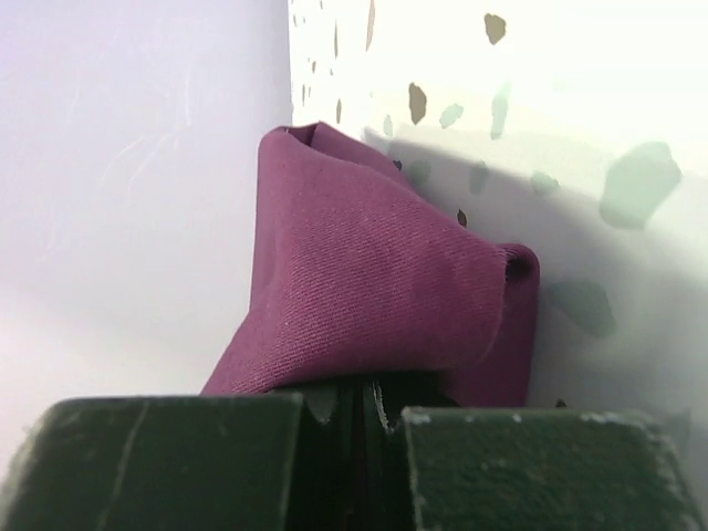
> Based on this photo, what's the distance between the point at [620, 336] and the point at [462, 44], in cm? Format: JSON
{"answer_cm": 10.2}
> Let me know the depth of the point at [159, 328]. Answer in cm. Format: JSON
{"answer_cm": 58.1}
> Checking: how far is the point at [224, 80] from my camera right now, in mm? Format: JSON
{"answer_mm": 497}
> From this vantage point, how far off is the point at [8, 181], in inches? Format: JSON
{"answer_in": 18.6}
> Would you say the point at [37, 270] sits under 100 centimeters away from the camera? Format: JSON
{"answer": true}
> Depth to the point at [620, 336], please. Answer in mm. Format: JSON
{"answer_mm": 91}
